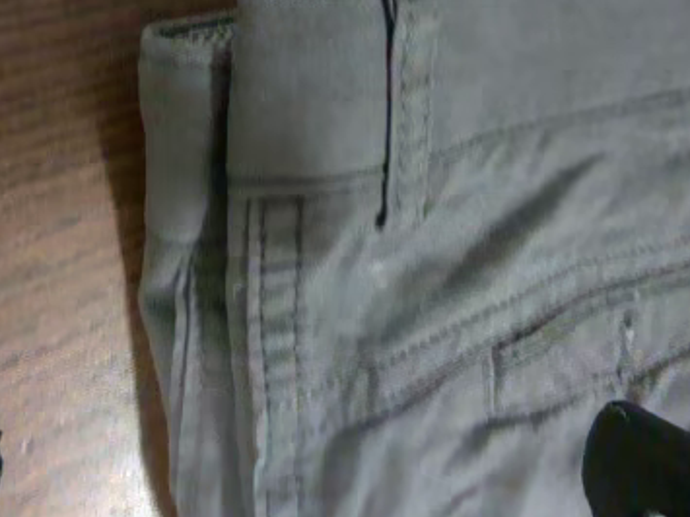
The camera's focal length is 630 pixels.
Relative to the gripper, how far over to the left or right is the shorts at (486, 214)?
4.5 cm right
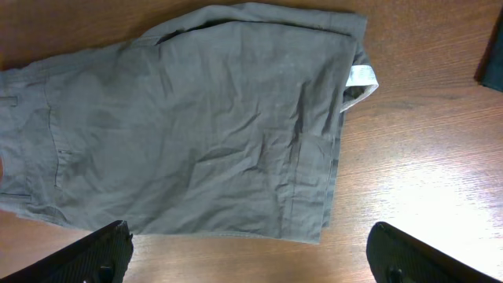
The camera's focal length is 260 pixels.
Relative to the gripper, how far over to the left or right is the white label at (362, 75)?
13.9 cm right
